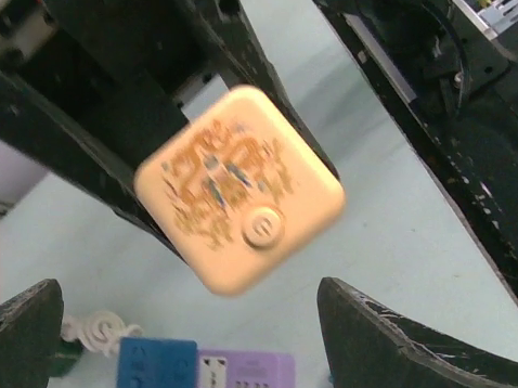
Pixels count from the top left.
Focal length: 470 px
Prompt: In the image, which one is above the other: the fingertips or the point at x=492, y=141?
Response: The point at x=492, y=141.

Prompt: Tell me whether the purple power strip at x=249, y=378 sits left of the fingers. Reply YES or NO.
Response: NO.

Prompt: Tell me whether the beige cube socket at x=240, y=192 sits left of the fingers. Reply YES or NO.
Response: NO.

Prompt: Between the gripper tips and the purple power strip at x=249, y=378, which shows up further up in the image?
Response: The gripper tips.

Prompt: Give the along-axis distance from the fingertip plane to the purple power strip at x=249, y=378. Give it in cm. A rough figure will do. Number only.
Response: 10

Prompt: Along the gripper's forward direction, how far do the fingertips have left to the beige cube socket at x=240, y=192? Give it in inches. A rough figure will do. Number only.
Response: 1

